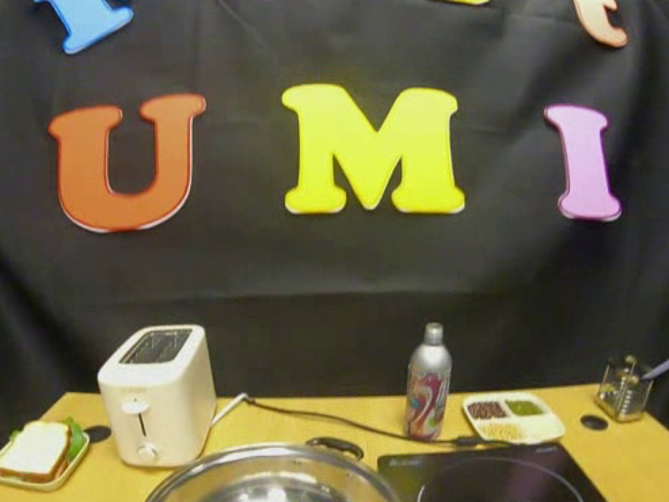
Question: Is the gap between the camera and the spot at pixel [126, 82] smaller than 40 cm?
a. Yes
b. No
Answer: b

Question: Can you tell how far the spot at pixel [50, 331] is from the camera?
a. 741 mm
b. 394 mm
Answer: a

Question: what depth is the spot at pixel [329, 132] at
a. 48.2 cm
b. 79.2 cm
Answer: b

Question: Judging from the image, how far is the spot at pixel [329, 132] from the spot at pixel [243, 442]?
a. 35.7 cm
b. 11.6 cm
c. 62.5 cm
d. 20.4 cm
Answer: c

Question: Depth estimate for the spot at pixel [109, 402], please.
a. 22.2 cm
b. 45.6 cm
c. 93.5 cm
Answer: b

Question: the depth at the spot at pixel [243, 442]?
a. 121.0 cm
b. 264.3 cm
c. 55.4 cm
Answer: c

